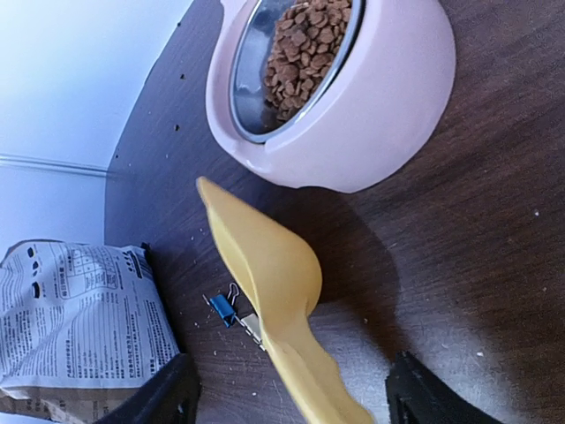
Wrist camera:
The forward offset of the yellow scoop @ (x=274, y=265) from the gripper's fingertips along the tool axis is 47 millimetres.
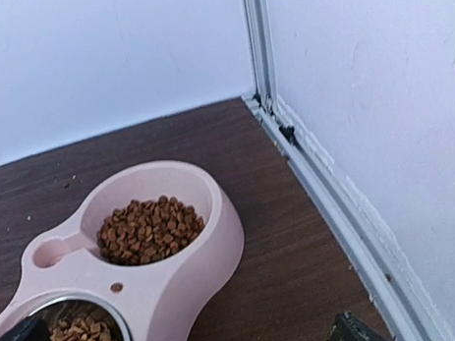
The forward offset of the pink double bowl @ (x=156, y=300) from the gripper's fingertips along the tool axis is 94 millimetres.
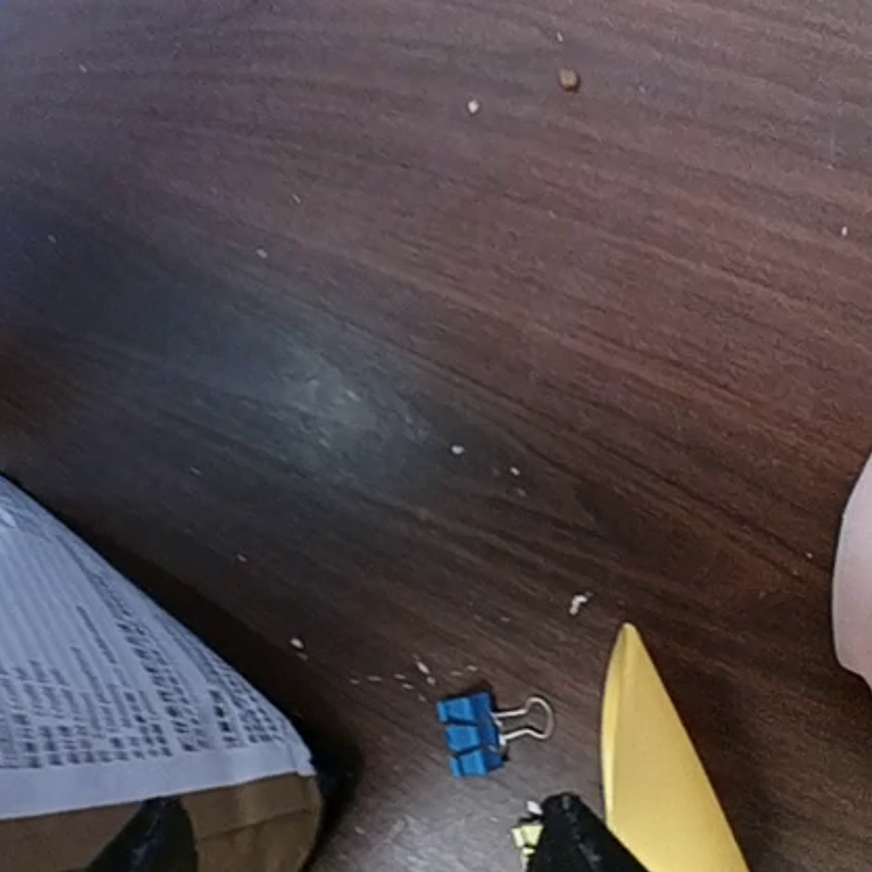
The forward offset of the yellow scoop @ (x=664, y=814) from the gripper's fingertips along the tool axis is 30 millimetres.
